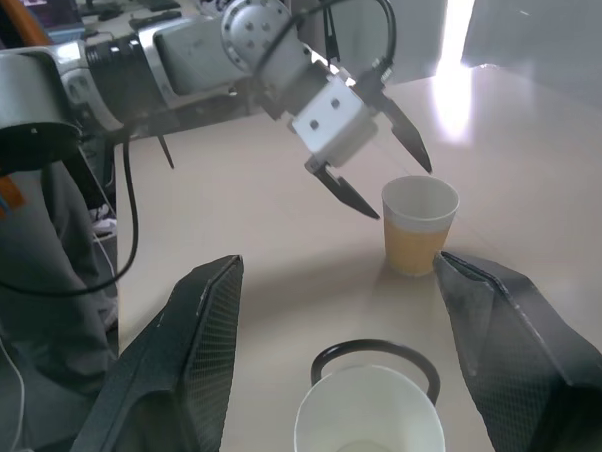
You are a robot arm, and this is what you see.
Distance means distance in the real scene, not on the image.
What is the direct line distance between the spot at <66, 346> and the spot at <188, 77>? Answer: It's about 30.6 inches.
How far away from the viewer does the spot at <188, 77> sit? Answer: Somewhere near 11.3 inches.
What's the camera depth reading for the spot at <269, 82>? Answer: 11.5 inches.
